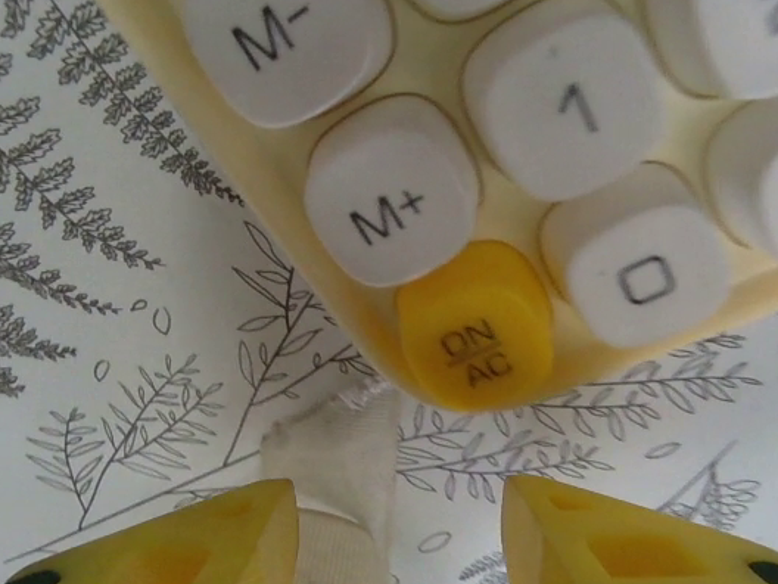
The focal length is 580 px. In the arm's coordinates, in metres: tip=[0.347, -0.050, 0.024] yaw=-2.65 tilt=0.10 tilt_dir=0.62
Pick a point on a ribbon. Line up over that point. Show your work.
Ribbon: at (338, 524)
Where the gripper would land: (406, 453)
Offset right in the picture ≈ -0.012 m
Offset up in the picture ≈ -0.015 m
Picture right, in the arm's axes = (cos(yaw), sin(yaw)) = (cos(-2.65), sin(-2.65)) = (-0.882, -0.472)
Picture up, in the arm's axes = (-sin(yaw), cos(yaw)) = (0.472, -0.882)
Move = offset right × picture right + offset up × picture up = -0.012 × (-0.882, -0.472) + (-0.015) × (0.472, -0.882) = (0.004, 0.019) m
New position = tip + move = (0.347, -0.050) + (0.004, 0.019) = (0.351, -0.031) m
Distance to move = √(0.004² + 0.019²) = 0.019 m
Lined up already (within 0.02 m)? 0.019 < 0.02, so yes
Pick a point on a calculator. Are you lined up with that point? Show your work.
Calculator: at (507, 126)
Where the gripper would land: (406, 453)
Offset right in the picture ≈ 0.011 m
Offset up in the picture ≈ 0.063 m
Picture right, in the arm's axes = (cos(yaw), sin(yaw)) = (cos(-2.65), sin(-2.65)) = (-0.882, -0.472)
Picture up, in the arm's axes = (-sin(yaw), cos(yaw)) = (0.472, -0.882)
Move = offset right × picture right + offset up × picture up = 0.011 × (-0.882, -0.472) + 0.063 × (0.472, -0.882) = (0.020, -0.061) m
New position = tip + move = (0.347, -0.050) + (0.020, -0.061) = (0.367, -0.111) m
Distance to move = √(0.020² + (-0.061)²) = 0.064 m
Lined up (within 0.02 m)? 0.064 ≥ 0.02, so no
